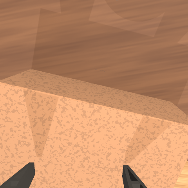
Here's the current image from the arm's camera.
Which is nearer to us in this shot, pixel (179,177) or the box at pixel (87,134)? The box at pixel (87,134)
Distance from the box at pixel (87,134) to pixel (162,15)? 13 cm
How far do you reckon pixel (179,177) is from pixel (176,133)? 12 cm
